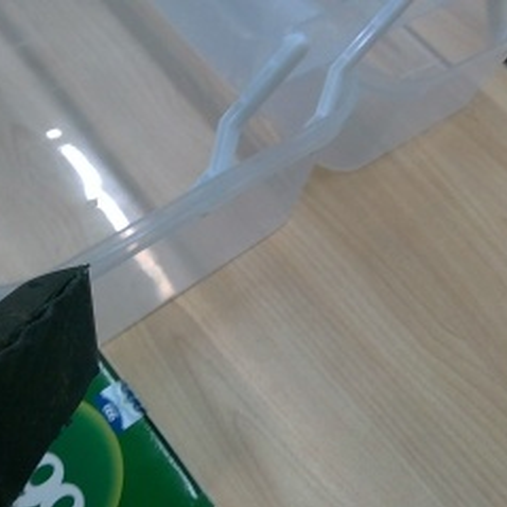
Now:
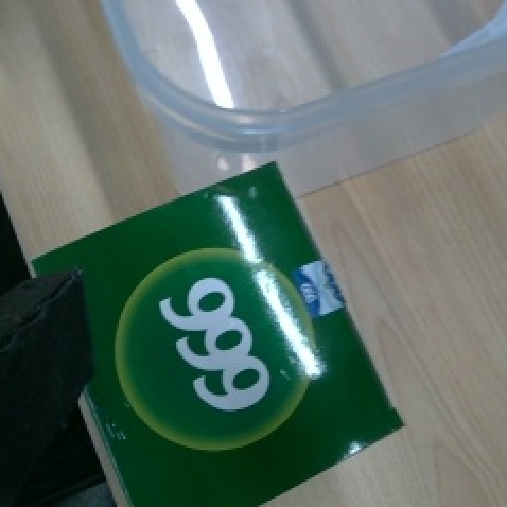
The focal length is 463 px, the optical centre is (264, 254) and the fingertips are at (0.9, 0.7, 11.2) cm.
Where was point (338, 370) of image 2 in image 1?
[142, 476]
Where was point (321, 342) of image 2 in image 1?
[126, 454]
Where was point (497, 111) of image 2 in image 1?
[295, 207]
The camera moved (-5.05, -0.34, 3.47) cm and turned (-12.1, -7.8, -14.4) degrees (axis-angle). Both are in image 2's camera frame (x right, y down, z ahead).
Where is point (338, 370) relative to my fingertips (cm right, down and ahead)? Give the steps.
Same point in image 1: (142, 476)
Lens distortion: small
With the camera's turn undone = (142, 476) rotated by (12.1, 7.8, 14.4) degrees = (178, 336)
Shift in x = 178 - 338 = -160 px
Pixels from centre = 178 - 264 = -86 px
Depth = (focal length * move right - pixels from centre * move ahead) / shift = (463 * (-5.05) - (-86) * 3.47) / (-160) = (-2338.15 - (-298.42)) / (-160) = -2039.73 / (-160) = 12.7 cm
Right of the camera = (x - centre x) * depth / focal length = (338 - 264) * 12.7 / 463 = 2.0 cm
Down from the camera = (y - centre y) * depth / focal length = (370 - 254) * 12.7 / 463 = 3.2 cm
Offset = (right, down, depth) - fingertips = (2.0, 3.2, 12.7) - (0.9, 0.7, 11.2) = (1.1, 2.5, 1.5) cm
Between the fingers? no
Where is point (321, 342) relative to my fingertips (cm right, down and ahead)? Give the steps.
Same point in image 1: (126, 454)
Lens distortion: small
With the camera's turn undone = (126, 454) rotated by (12.1, 7.8, 14.4) degrees = (168, 314)
Shift in x = 168 - 321 = -153 px
Pixels from centre = 168 - 264 = -96 px
Depth = (focal length * move right - pixels from centre * move ahead) / shift = (463 * (-5.05) - (-96) * 3.47) / (-153) = (-2338.15 - (-333.12)) / (-153) = -2005.03 / (-153) = 13.1 cm
Right of the camera = (x - centre x) * depth / focal length = (321 - 264) * 13.1 / 463 = 1.6 cm
Down from the camera = (y - centre y) * depth / focal length = (342 - 254) * 13.1 / 463 = 2.5 cm
Offset = (right, down, depth) - fingertips = (1.6, 2.5, 13.1) - (0.9, 0.7, 11.2) = (0.7, 1.8, 1.9) cm
Between the fingers? no
